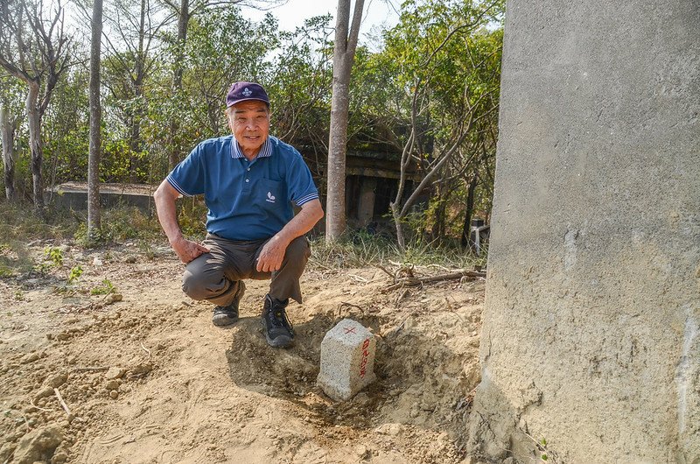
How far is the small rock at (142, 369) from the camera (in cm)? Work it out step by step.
Opposite edges: (130, 370), (152, 368)
Actual span ≈ 11.6 cm
Apparent span = √((152 - 130)² + (370 - 368)²) = 22 px
Focal length ≈ 520 px
Depth = focal length × actual span / apparent span = 520 × 11.6 / 22 = 274.2 cm
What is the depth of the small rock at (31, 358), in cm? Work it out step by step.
Opposite edges: (20, 361), (40, 355)
Actual span ≈ 11.6 cm
Apparent span = √((40 - 20)² + (361 - 355)²) = 21 px
Depth = focal length × actual span / apparent span = 520 × 11.6 / 21 = 287.2 cm
